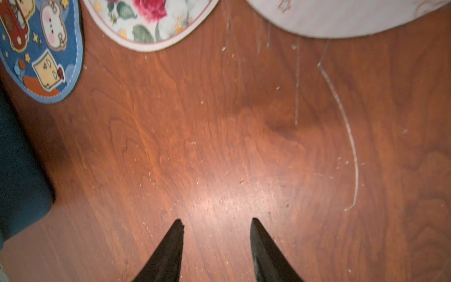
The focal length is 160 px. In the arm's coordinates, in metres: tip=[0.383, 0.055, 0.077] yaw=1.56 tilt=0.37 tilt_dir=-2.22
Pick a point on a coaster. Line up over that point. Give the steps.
Coaster: at (41, 40)
Where the gripper would land: (239, 177)
Error right in the picture: about -0.250 m
Error up in the picture: about 0.131 m
Picture right, in the arm's axes = (cos(yaw), sin(yaw)) = (cos(1.56), sin(1.56)) = (0.011, 1.000)
Picture up, in the arm's axes = (-sin(yaw), cos(yaw)) = (-1.000, 0.011)
Move = error right * picture right + error up * picture up = -0.250 * (0.011, 1.000) + 0.131 * (-1.000, 0.011) = (-0.134, -0.249) m
Target = tip + move = (0.383, 0.055) + (-0.134, -0.249) = (0.249, -0.194) m
Length of the move = sqrt((-0.134)^2 + (-0.249)^2) = 0.283 m
Lined up before moving (within 0.02 m)? 0.283 >= 0.02, so no
